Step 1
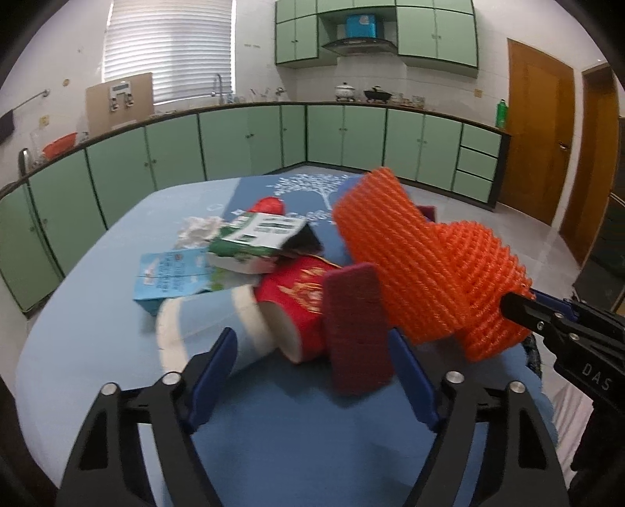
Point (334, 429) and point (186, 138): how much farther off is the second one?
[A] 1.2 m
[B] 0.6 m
A
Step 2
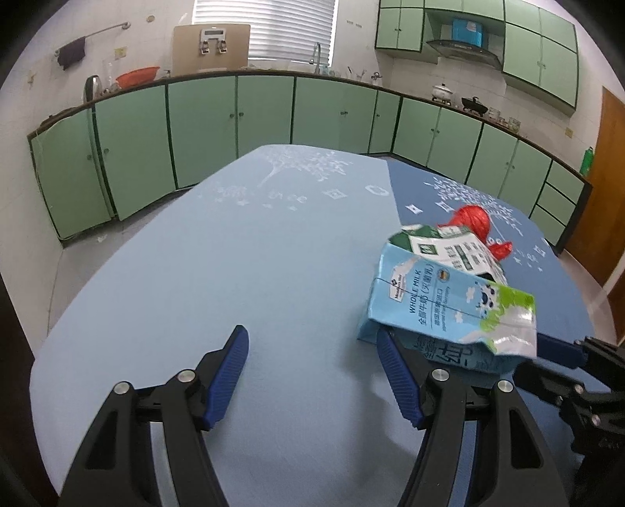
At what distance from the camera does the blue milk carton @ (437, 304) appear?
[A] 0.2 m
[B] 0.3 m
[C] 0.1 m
C
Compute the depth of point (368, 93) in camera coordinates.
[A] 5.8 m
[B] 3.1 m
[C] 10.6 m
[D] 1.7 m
D
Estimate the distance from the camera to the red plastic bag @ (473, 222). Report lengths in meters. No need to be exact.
0.2 m
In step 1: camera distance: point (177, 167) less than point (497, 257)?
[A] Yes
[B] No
B
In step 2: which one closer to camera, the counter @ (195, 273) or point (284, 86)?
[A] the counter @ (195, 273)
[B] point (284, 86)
A
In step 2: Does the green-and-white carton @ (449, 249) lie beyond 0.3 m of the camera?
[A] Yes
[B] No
B
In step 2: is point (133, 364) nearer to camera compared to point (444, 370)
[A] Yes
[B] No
B
